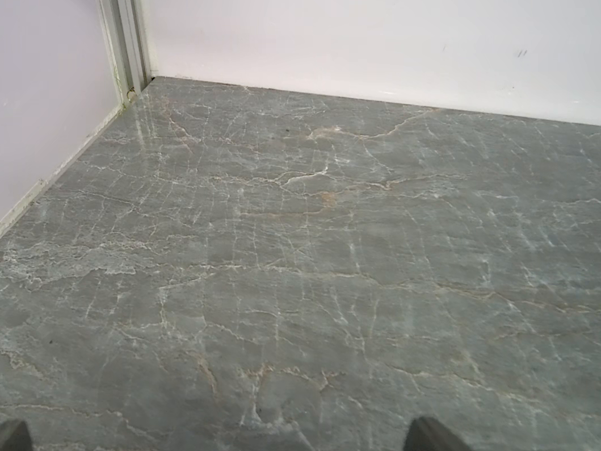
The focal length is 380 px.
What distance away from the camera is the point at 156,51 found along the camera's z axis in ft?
1.440

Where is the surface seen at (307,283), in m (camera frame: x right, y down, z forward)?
(0.002, 0.033, 0.244)

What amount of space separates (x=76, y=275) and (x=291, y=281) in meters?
0.138

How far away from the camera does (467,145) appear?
36.8cm

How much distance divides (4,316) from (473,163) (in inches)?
14.07

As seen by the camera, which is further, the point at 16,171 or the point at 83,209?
the point at 16,171

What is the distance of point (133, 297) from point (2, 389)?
8.1 centimetres

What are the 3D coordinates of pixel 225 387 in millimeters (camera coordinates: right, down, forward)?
(-39, 77, 191)

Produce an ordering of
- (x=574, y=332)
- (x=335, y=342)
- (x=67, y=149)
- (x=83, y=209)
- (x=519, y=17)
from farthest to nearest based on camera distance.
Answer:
1. (x=519, y=17)
2. (x=67, y=149)
3. (x=83, y=209)
4. (x=574, y=332)
5. (x=335, y=342)

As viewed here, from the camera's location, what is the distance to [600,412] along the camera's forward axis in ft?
0.703

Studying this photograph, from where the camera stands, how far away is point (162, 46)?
435 millimetres

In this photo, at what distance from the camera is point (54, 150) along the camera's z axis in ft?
1.121

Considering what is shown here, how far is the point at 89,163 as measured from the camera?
0.304 meters

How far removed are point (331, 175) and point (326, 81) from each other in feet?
0.519

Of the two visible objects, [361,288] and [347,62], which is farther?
[347,62]

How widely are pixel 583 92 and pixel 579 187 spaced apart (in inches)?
5.11

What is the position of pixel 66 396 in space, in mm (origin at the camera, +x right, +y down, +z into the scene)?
(-118, 82, 173)

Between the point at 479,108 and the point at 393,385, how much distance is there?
1.025ft

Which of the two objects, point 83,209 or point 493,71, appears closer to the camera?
point 83,209

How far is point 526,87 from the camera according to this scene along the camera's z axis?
42.3 cm

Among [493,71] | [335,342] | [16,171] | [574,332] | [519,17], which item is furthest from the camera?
[493,71]

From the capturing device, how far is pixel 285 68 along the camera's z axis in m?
0.434

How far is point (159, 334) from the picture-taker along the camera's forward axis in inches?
8.07
